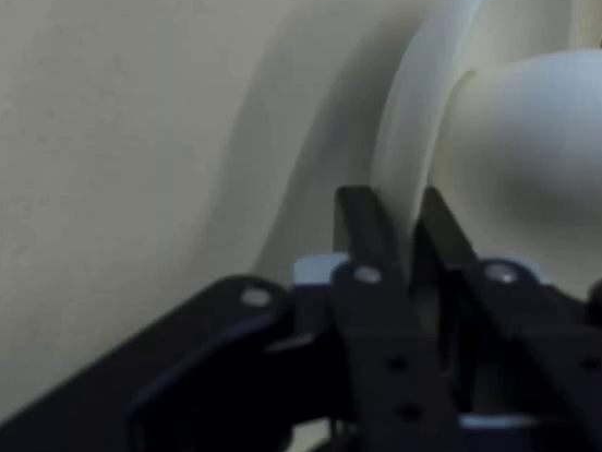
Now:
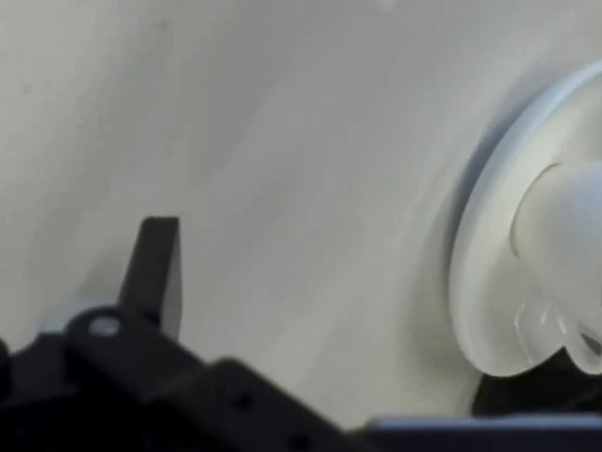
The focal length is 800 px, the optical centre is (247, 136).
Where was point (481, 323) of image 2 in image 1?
hidden
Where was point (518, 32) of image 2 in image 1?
out of view
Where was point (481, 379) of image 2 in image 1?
hidden
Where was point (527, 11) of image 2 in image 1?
out of view
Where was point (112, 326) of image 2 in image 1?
on the gripper
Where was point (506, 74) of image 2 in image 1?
out of view
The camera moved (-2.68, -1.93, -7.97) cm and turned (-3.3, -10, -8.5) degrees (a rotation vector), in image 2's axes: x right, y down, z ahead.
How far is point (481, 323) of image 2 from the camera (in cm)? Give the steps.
Same point in image 1: hidden, so can't triangulate
Depth ≈ 29.7 cm
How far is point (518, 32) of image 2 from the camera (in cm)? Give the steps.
Same point in image 1: out of view, so can't triangulate
Depth ≈ 25.5 cm
